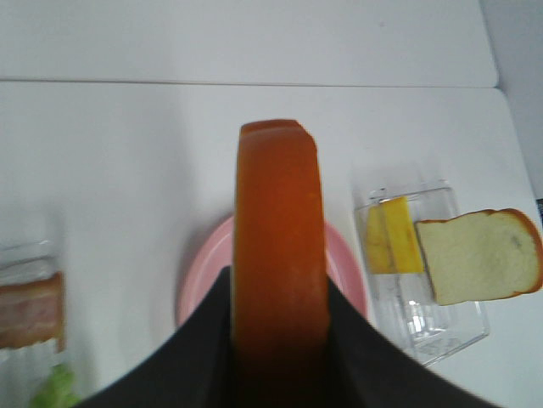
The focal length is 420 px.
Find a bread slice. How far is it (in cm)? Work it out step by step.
Pixel: (484, 255)
Endpoints: (475, 212), (490, 300)
Span in pixels = sqrt((490 - 475)^2 + (300 - 212)^2) = 89 px
Physical span ≈ 10.2 cm
Depth = focal length * physical span / span in pixels = 420 * 10.2 / 89 = 48.1 cm
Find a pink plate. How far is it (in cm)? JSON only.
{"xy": [214, 257], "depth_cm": 40.1}
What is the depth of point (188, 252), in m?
0.403
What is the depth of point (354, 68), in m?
0.571
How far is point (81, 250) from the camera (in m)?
0.357
